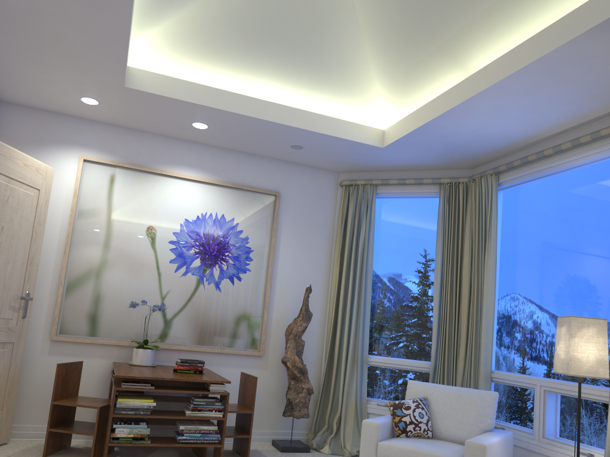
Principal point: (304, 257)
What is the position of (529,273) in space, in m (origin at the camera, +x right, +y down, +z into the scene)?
(1.66, 0.12, 3.88)

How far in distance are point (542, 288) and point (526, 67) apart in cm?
162

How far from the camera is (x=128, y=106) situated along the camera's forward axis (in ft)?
12.8

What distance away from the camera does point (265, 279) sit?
465 centimetres

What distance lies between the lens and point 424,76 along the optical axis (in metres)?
3.69

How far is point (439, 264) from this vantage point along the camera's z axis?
449 centimetres

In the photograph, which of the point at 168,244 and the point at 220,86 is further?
the point at 168,244

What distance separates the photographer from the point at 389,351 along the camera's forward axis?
4647mm

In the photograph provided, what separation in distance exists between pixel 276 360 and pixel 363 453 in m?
1.43

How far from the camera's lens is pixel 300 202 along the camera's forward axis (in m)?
4.85

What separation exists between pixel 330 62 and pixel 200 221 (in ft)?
5.51

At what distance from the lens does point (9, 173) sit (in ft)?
11.6

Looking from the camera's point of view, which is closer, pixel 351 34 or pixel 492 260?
pixel 351 34

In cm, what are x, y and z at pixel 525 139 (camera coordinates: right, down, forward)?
(159, -85, 381)

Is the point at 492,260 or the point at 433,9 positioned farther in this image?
the point at 492,260

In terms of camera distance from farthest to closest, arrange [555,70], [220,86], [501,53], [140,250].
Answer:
1. [140,250]
2. [220,86]
3. [501,53]
4. [555,70]

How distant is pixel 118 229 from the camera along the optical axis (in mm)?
4250

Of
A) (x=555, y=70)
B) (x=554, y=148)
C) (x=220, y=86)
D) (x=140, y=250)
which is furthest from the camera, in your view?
(x=140, y=250)

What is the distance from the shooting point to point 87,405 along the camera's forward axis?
3.50 metres

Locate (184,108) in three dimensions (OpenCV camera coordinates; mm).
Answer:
(-871, -1082, 3830)

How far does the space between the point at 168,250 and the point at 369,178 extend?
1932 mm

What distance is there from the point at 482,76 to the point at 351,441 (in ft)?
9.92

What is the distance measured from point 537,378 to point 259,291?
2.30 meters
